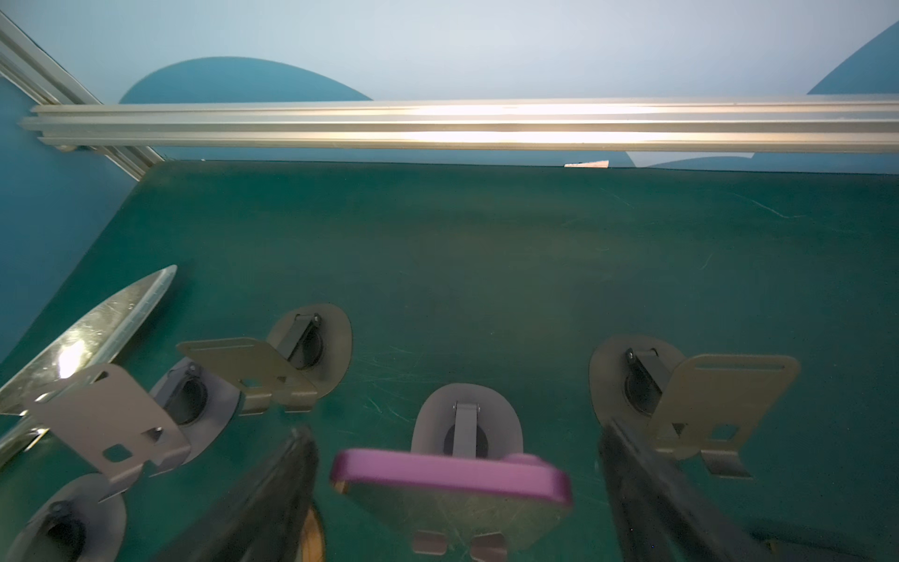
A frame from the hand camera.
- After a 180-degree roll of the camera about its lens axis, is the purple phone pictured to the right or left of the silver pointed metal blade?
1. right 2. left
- 2
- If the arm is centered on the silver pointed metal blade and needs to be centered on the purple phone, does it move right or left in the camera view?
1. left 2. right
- 2
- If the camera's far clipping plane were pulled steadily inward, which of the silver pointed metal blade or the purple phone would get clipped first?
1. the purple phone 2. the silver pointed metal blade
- 2
